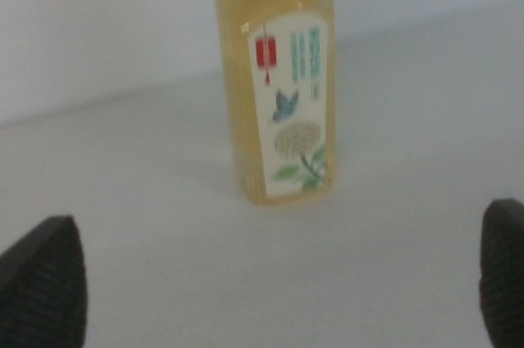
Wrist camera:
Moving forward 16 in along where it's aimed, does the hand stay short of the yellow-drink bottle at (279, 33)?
No.
